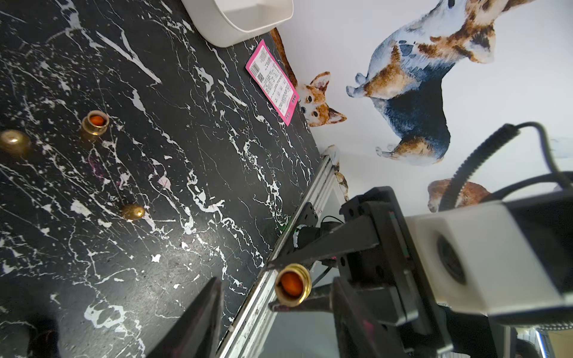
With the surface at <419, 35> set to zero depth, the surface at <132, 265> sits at -6.3 inches.
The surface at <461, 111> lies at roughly 17.8 inches from the camera.
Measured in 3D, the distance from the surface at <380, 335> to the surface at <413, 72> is 21.5 inches.
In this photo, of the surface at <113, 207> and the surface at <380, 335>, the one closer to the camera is the surface at <380, 335>.
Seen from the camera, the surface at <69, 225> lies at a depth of 8.5 inches.
